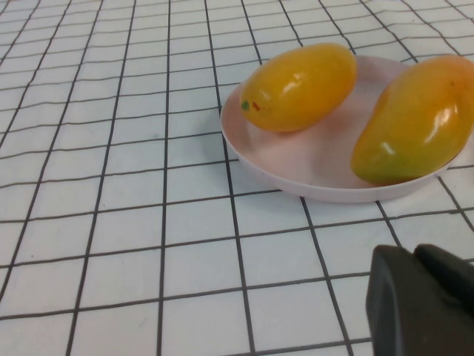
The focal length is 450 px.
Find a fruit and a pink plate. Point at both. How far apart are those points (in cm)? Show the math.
Fruit: at (304, 83), depth ≈ 32.0 cm
Pink plate: at (305, 163), depth ≈ 33.4 cm
Difference across the image ≈ 5.7 cm
Depth difference = 33.4 - 32.0 = 1.4 cm
Straight-line distance = sqrt(difference across the image^2 + depth difference^2) = sqrt(5.7^2 + 1.4^2) = 5.9 cm
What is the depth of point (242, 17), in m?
0.561
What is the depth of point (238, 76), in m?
0.450
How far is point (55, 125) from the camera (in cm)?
41.2
